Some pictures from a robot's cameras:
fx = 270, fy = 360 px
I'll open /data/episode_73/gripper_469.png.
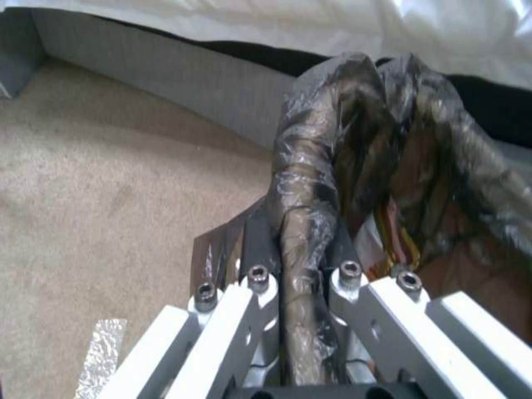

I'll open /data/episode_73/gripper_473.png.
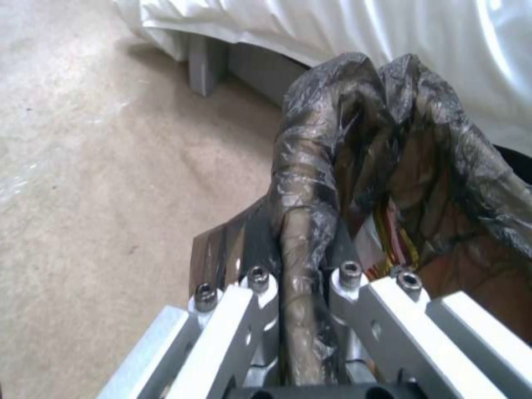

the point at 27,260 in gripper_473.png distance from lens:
47.9 cm.
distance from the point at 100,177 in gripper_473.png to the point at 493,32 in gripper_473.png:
75.9 cm.
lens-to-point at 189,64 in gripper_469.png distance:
64.4 cm.
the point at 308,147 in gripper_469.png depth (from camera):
13.5 cm.
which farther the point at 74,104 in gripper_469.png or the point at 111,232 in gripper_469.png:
The point at 74,104 in gripper_469.png.
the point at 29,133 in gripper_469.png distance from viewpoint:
59.1 cm.
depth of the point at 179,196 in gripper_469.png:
60.3 cm.
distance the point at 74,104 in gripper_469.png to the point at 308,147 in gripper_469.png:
73.3 cm.
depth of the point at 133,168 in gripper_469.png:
61.2 cm.
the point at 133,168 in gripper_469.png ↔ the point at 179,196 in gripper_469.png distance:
11.8 cm.
